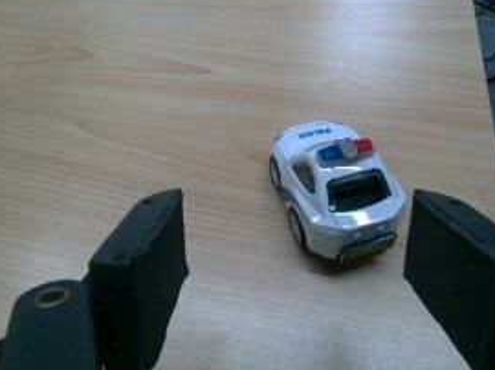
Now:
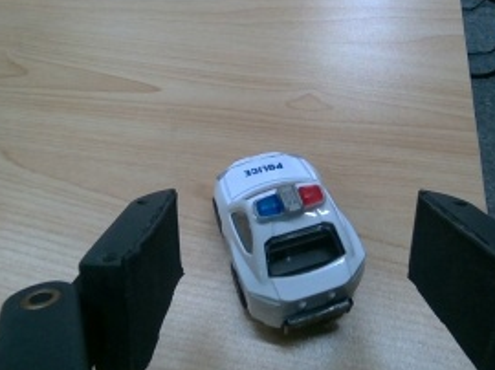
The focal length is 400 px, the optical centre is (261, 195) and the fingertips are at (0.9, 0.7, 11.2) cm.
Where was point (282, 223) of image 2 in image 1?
[341, 167]
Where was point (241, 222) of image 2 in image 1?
[302, 170]
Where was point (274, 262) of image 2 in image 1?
[333, 201]
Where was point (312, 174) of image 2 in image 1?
[357, 137]
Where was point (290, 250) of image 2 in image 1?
[345, 192]
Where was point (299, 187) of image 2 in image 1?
[354, 140]
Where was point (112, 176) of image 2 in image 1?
[177, 143]
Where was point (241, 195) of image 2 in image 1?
[299, 151]
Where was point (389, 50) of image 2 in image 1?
[411, 41]
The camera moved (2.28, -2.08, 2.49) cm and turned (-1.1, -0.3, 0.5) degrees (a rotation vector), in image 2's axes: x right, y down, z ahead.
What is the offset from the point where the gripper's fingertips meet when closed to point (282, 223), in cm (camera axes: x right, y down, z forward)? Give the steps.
Same point in image 1: (341, 167)
Lens distortion: small
With the camera's turn undone = (341, 167) rotated by (1.1, 0.3, -0.5) degrees = (343, 159)
Disparity in y = 159 - 223 = -64 px
Pixels from centre = 159 - 195 = -36 px
Depth = (focal length * move down - pixels from centre * move ahead) / disparity = (400 * (-2.08) - (-36) * 2.49) / (-64) = (-832 - (-89.64)) / (-64) = -742.36 / (-64) = 11.6 cm
Right of the camera = (x - centre x) * depth / focal length = (282 - 261) * 11.6 / 400 = 0.6 cm
Down from the camera = (y - centre y) * depth / focal length = (223 - 195) * 11.6 / 400 = 0.8 cm
Offset = (right, down, depth) - fingertips = (0.6, 0.8, 11.6) - (0.9, 0.7, 11.2) = (-0.3, 0.1, 0.4) cm
Between the fingers? yes
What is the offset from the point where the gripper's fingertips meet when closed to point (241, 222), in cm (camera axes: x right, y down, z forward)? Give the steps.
Same point in image 1: (302, 170)
Lens distortion: small
With the camera's turn undone = (302, 170) rotated by (1.1, 0.3, -0.5) degrees = (304, 162)
Disparity in x = 304 - 241 = 63 px
Pixels from centre = 304 - 261 = 43 px
Depth = (focal length * move right - pixels from centre * move ahead) / disparity = (400 * 2.28 - 43 * 2.49) / 63 = (912 - 107.07) / 63 = 804.93 / 63 = 12.8 cm
Right of the camera = (x - centre x) * depth / focal length = (241 - 261) * 12.8 / 400 = -0.6 cm
Down from the camera = (y - centre y) * depth / focal length = (222 - 195) * 12.8 / 400 = 0.9 cm
Offset = (right, down, depth) - fingertips = (-0.6, 0.9, 12.8) - (0.9, 0.7, 11.2) = (-1.5, 0.2, 1.6) cm
Between the fingers? maybe
